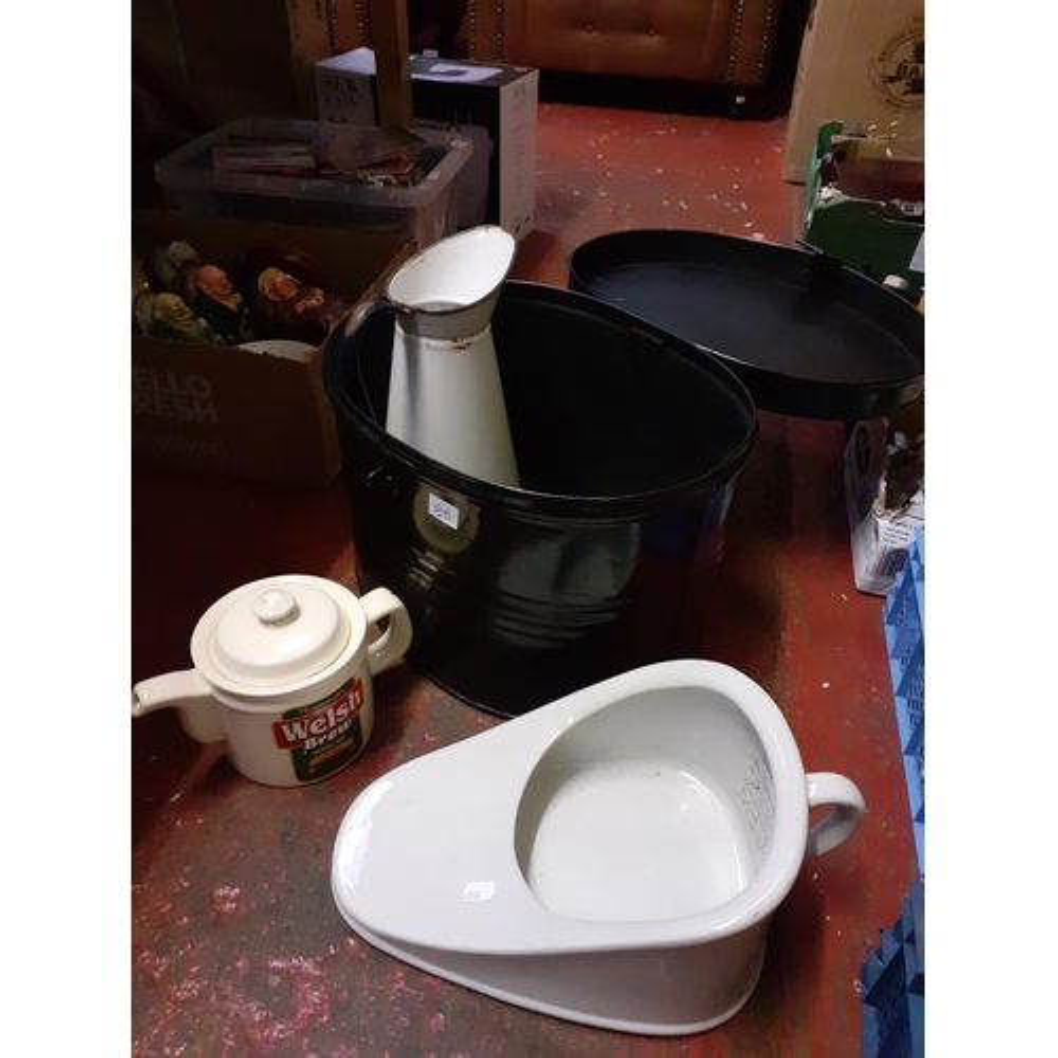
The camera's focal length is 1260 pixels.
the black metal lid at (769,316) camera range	5.4 ft
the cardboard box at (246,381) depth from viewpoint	5.1 ft
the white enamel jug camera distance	4.2 ft
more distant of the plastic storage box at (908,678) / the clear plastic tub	The clear plastic tub
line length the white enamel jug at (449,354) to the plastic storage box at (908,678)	2.0 ft
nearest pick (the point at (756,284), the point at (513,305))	The point at (513,305)
